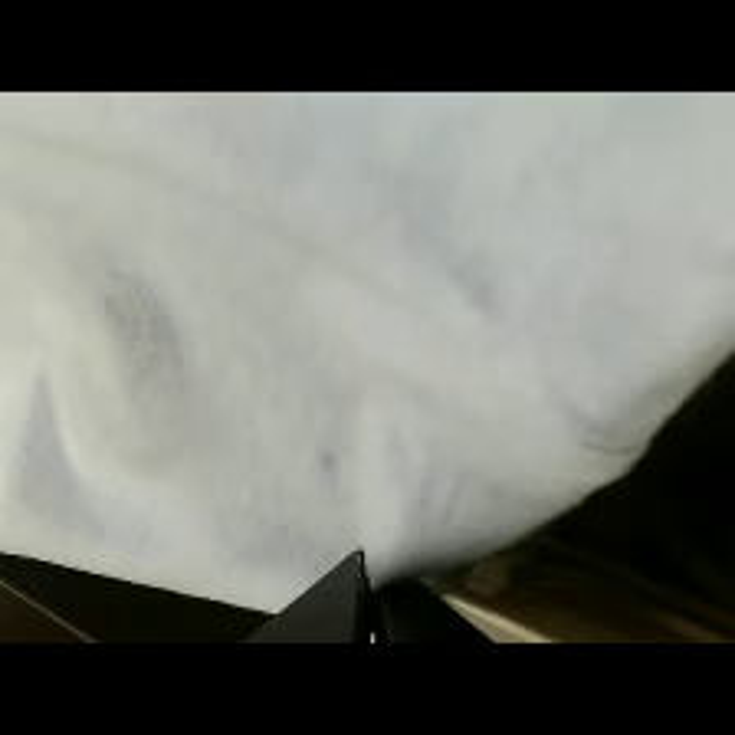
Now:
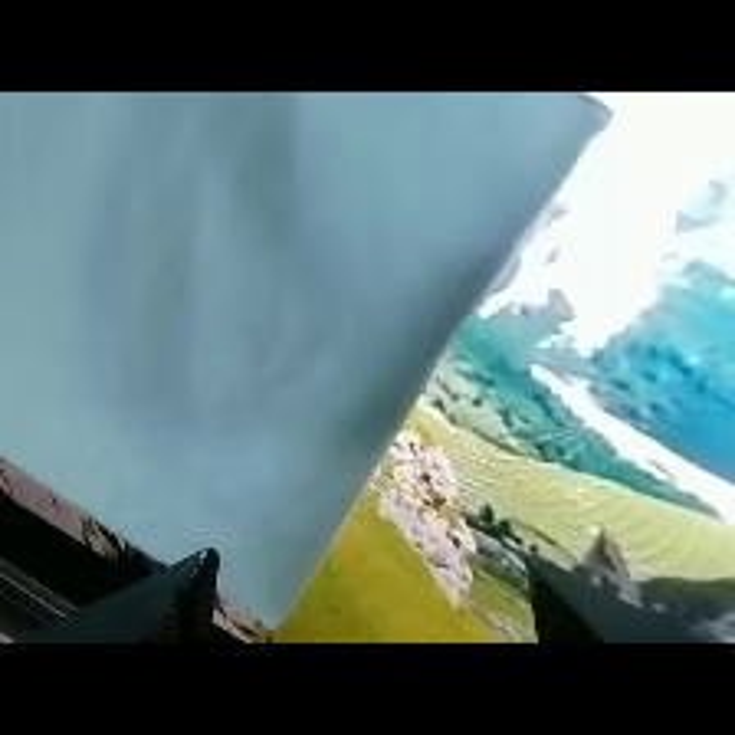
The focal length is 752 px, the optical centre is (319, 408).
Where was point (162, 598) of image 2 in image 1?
on the gripper
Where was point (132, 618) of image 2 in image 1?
on the gripper
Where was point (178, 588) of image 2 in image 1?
on the gripper
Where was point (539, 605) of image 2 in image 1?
on the gripper
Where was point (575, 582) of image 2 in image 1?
on the gripper
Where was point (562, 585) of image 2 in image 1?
on the gripper
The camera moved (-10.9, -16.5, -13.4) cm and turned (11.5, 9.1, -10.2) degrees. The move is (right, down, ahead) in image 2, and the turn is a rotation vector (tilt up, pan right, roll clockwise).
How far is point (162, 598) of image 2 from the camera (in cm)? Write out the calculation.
In image 1: it moves with the camera, so can't triangulate
Depth ≈ 13.4 cm
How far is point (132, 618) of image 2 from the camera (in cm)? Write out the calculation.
In image 1: it moves with the camera, so can't triangulate
Depth ≈ 12.3 cm
